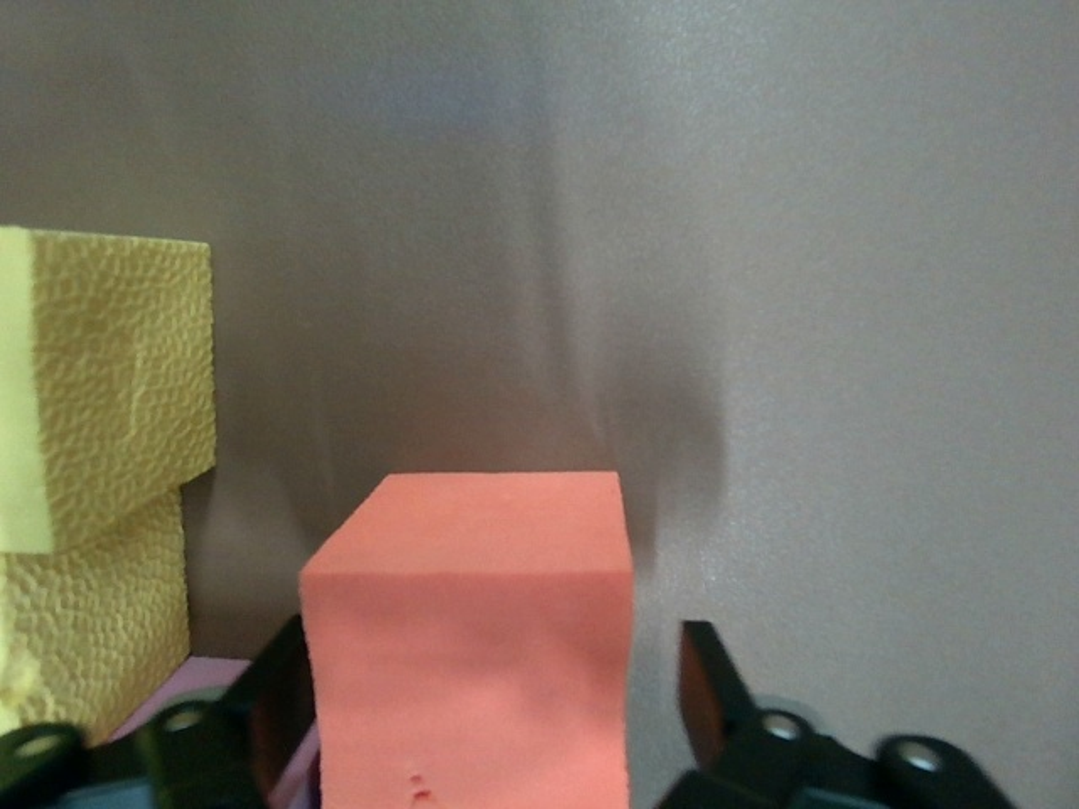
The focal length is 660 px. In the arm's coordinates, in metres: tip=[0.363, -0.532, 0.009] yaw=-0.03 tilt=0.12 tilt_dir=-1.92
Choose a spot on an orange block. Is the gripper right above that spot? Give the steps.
Orange block: pixel (469, 597)
Spot straight below the gripper: (503, 658)
Error right in the image ≈ 0.000 m
Error up in the image ≈ 0.039 m
Image right, in the arm's axes = (cos(yaw), sin(yaw)) = (cos(-0.03), sin(-0.03)) = (1.000, -0.030)
Image up, in the arm's axes = (-sin(yaw), cos(yaw)) = (0.030, 1.000)
Move = error right × image right + error up × image up = 0.000 × (1.000, -0.030) + 0.039 × (0.030, 1.000) = (0.001, 0.039) m
New position = tip + move = (0.363, -0.532) + (0.001, 0.039) = (0.364, -0.493) m
Length of the move = √(0.001² + 0.039²) = 0.039 m
Lined up (within 0.02 m)? 0.039 ≥ 0.02, so no
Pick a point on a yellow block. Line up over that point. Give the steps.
Yellow block: pixel (107, 321)
Spot straight below the gripper: (503, 658)
Error right in the image ≈ -0.075 m
Error up in the image ≈ 0.087 m
Image right, in the arm's axes = (cos(yaw), sin(yaw)) = (cos(-0.03), sin(-0.03)) = (1.000, -0.030)
Image up, in the arm's axes = (-sin(yaw), cos(yaw)) = (0.030, 1.000)
Move = error right × image right + error up × image up = -0.075 × (1.000, -0.030) + 0.087 × (0.030, 1.000) = (-0.072, 0.089) m
New position = tip + move = (0.363, -0.532) + (-0.072, 0.089) = (0.291, -0.443) m
Length of the move = √((-0.072)² + 0.089²) = 0.114 m
Lined up before moving (within 0.02 m)? 0.114 ≥ 0.02, so no
